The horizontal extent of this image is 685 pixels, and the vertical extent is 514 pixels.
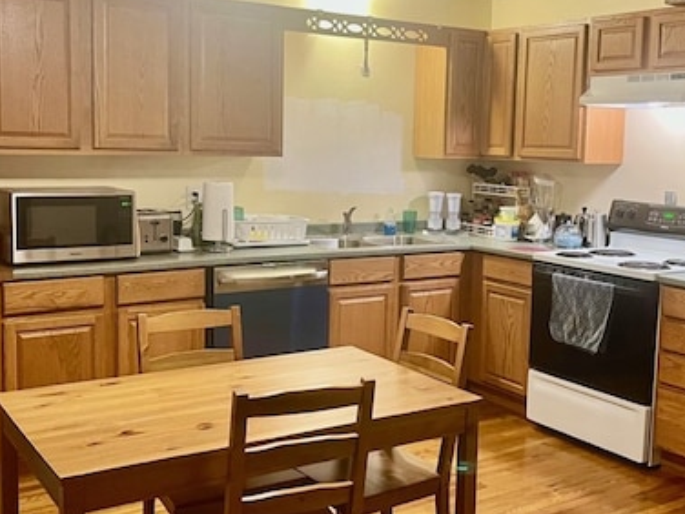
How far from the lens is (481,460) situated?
406 centimetres

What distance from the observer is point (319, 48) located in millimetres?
4941

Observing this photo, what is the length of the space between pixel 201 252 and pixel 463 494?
2.15 m

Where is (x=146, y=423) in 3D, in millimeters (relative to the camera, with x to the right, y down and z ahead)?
(-495, 423, 2259)

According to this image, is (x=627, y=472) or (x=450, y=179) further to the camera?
(x=450, y=179)

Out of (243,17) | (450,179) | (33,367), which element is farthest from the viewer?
(450,179)

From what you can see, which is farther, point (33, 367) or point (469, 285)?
point (469, 285)

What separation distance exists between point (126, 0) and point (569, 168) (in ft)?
8.63

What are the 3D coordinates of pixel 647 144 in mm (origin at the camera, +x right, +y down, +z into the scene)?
(1644, -604, 4573)

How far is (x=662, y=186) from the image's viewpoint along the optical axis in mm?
4503

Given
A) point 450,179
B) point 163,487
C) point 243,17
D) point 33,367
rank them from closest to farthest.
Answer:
point 163,487 < point 33,367 < point 243,17 < point 450,179

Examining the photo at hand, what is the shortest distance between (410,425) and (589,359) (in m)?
1.97

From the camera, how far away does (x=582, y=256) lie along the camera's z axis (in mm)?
4394

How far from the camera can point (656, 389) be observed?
380 cm

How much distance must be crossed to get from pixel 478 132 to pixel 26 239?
272 centimetres

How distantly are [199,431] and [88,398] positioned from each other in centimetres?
44

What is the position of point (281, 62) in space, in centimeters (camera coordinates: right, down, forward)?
(-31, -101, 454)

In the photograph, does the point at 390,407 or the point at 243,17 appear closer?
the point at 390,407

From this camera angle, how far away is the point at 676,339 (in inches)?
146

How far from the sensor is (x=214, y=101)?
4.34 metres

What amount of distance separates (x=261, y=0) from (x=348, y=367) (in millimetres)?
2572

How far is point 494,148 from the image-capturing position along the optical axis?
5.21 metres

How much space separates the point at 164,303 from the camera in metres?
3.97
